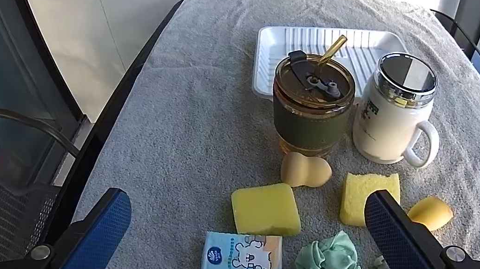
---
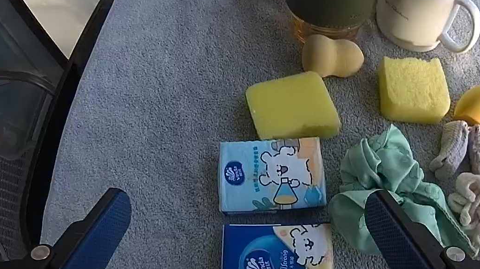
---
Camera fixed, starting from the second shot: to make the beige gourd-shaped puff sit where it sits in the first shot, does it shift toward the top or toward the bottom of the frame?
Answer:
toward the bottom
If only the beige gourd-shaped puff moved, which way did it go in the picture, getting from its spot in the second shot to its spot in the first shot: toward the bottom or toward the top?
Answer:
toward the bottom
